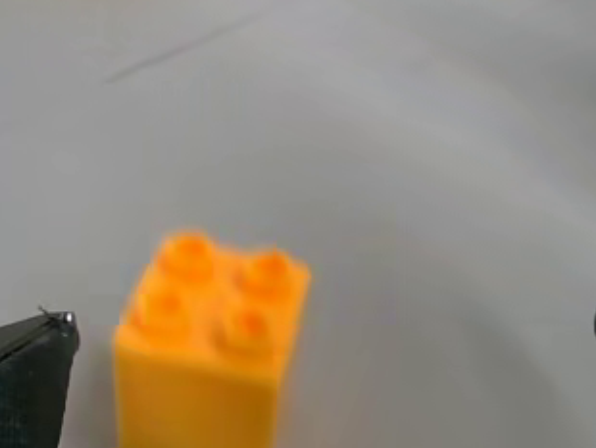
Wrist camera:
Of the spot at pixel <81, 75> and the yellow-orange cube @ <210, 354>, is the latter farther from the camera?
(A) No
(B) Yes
A
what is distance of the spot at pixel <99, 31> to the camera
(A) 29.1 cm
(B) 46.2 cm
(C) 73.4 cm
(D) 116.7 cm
A
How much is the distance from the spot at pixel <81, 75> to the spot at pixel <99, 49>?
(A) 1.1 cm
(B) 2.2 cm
B
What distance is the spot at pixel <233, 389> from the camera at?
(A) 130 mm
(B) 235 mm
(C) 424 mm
A
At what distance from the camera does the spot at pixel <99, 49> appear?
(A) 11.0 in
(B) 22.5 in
A
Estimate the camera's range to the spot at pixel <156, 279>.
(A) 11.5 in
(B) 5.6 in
B
